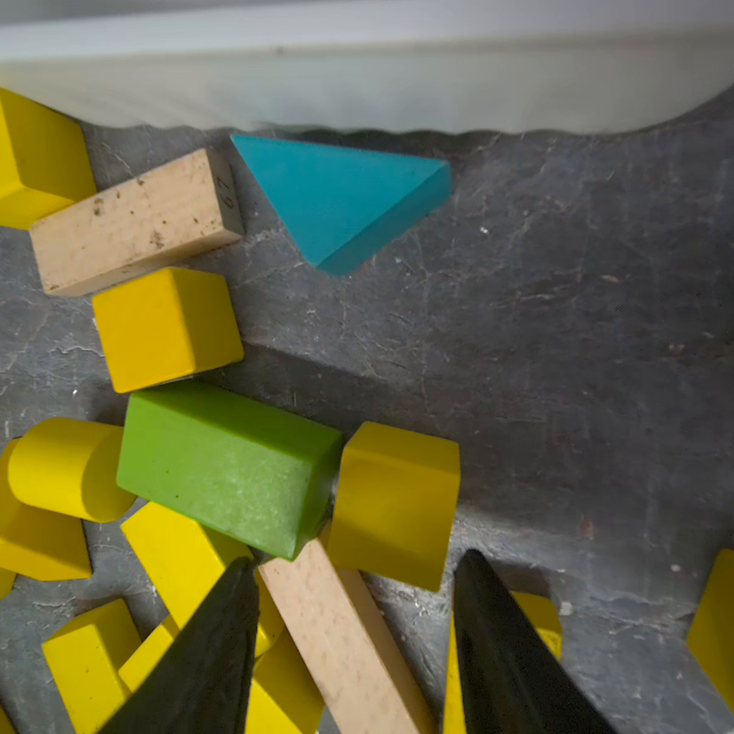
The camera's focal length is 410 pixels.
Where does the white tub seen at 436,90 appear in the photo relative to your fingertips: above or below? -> Above
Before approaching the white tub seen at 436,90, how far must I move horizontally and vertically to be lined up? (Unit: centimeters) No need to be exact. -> 2 cm to the right, 10 cm up
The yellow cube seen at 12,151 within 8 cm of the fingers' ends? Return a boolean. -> False
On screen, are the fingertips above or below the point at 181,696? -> Above
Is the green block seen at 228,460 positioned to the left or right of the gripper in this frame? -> Left
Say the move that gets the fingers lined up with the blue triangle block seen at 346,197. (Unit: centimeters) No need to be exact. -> 0 cm to the left, 7 cm up
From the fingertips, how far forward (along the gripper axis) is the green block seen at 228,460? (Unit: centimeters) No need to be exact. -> 3 cm
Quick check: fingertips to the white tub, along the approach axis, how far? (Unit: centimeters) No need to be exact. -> 5 cm
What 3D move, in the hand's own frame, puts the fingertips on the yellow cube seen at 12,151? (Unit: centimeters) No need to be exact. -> 11 cm to the left, 8 cm up, 8 cm forward
